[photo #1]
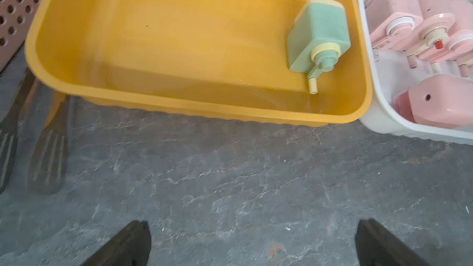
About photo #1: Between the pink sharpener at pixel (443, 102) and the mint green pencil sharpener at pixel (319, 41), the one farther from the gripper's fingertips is the pink sharpener.
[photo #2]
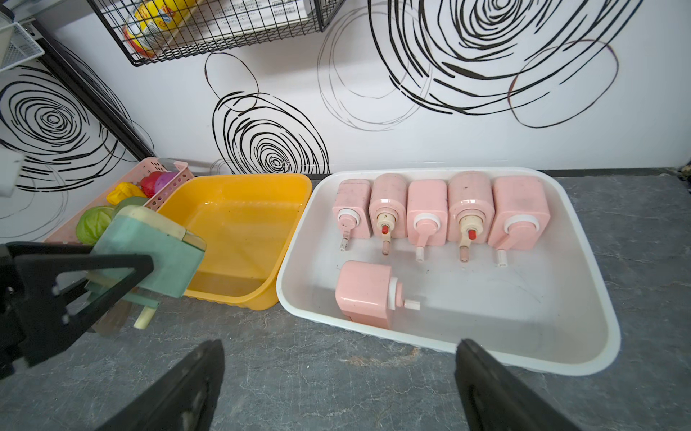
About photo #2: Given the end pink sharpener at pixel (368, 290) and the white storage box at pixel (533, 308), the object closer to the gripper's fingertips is the end pink sharpener.
